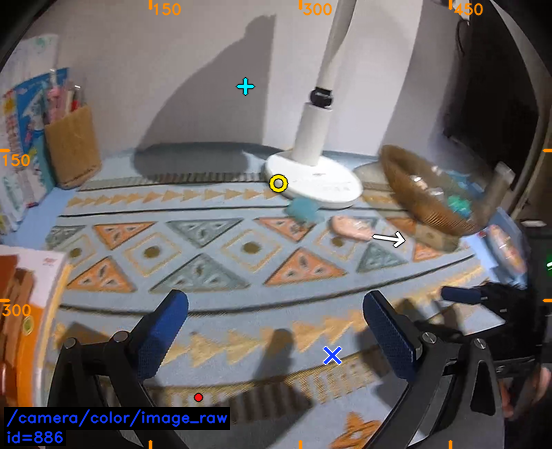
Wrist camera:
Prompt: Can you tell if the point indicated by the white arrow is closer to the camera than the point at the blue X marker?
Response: nope

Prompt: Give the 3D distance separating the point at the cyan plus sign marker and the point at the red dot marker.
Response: 0.400 m

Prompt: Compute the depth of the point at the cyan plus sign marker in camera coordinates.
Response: 0.293 m

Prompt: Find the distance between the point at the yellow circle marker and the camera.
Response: 0.283 m

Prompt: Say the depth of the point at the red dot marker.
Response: 0.101 m

